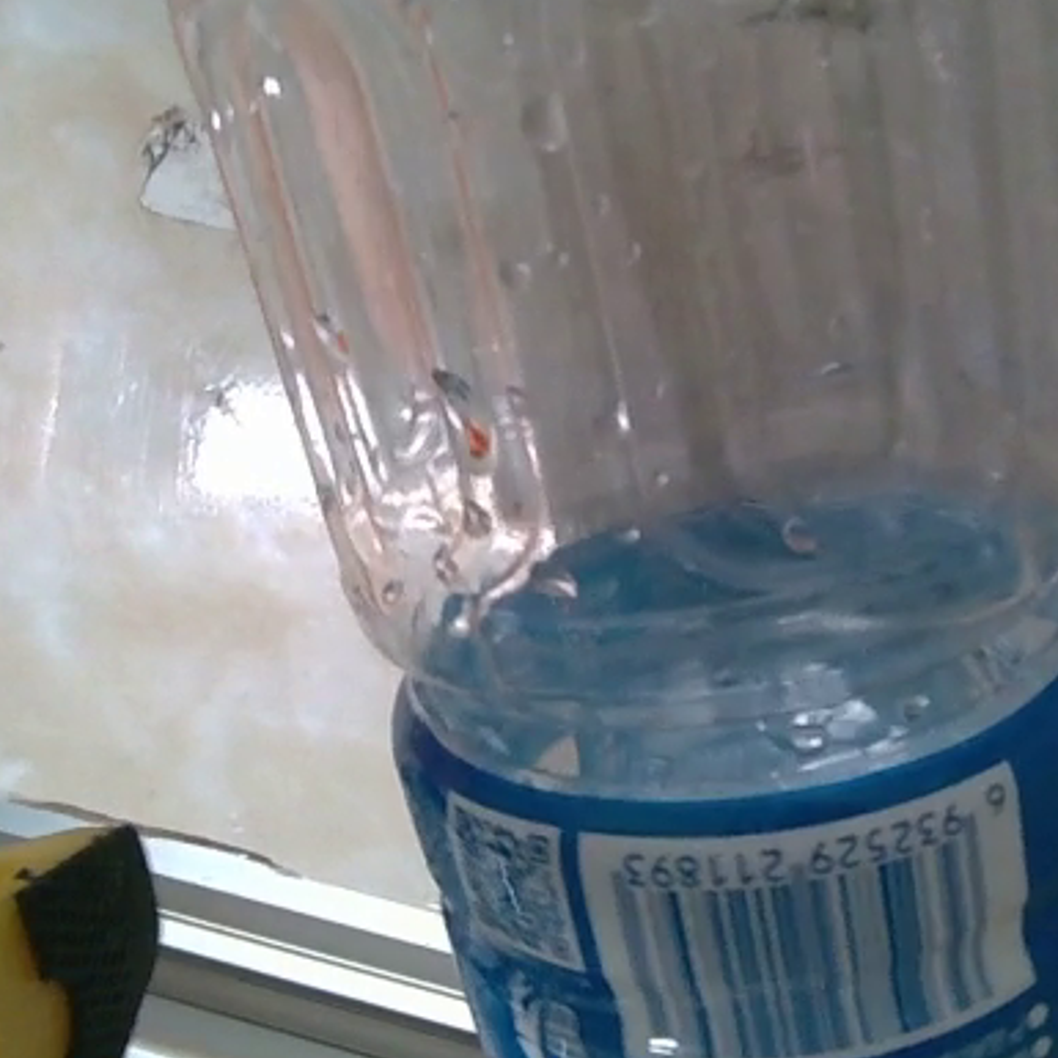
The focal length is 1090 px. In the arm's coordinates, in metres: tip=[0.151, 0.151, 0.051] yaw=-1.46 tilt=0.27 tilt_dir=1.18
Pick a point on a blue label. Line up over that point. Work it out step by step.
Blue label: pixel (899, 943)
Where the gripper would land: (653, 881)
Offset right in the picture ≈ 0.020 m
Offset up in the picture ≈ 0.008 m (measured parallel to the ground, though from here the point appears below the landing spot)
Picture right, in the arm's axes = (cos(yaw), sin(yaw)) = (cos(-1.46), sin(-1.46)) = (0.111, -0.994)
Picture up, in the arm's axes = (-sin(yaw), cos(yaw)) = (0.994, 0.111)
Move = offset right × picture right + offset up × picture up = 0.020 × (0.111, -0.994) + 0.008 × (0.994, 0.111) = (0.010, -0.019) m
Goal = tip + move = (0.151, 0.151) + (0.010, -0.019) = (0.161, 0.132) m
Distance to move = √(0.010² + (-0.019)²) = 0.021 m
Lined up before moving (within 0.02 m)? 0.021 ≥ 0.02, so no
